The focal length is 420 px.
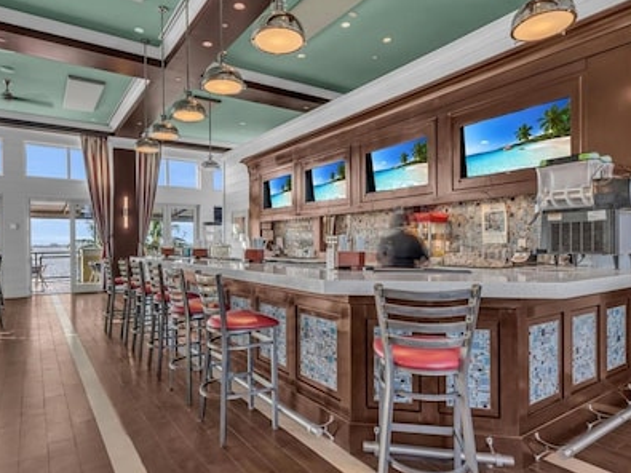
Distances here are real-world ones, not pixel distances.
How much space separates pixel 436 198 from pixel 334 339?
113 inches

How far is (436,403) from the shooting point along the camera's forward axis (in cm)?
265

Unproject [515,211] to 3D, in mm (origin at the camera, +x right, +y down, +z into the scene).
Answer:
(2107, -262, 4678)

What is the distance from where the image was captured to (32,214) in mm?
9916

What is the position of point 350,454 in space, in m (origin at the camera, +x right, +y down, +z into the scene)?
(0.21, 1.36, 2.65)

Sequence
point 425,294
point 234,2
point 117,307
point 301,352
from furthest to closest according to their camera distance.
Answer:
point 117,307
point 234,2
point 301,352
point 425,294

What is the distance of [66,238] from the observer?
10342mm

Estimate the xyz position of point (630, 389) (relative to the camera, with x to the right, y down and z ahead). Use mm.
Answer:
(2545, 1247, 3637)

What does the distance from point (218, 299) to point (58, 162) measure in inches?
380

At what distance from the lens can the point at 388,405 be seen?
2.03m

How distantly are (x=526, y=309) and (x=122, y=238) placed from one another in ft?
33.4

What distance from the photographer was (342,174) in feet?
22.3

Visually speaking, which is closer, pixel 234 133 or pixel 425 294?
pixel 425 294

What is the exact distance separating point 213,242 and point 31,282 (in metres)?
6.14

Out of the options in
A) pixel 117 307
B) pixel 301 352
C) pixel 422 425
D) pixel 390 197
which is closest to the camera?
pixel 422 425

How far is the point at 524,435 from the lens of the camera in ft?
8.67

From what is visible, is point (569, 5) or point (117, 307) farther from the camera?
point (117, 307)

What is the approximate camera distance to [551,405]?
2.87 m

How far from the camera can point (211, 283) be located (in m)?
3.01

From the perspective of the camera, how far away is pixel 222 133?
10666 mm

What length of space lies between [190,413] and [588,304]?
3.05m

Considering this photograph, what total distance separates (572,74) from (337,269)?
9.46ft

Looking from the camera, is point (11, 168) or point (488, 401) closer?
point (488, 401)
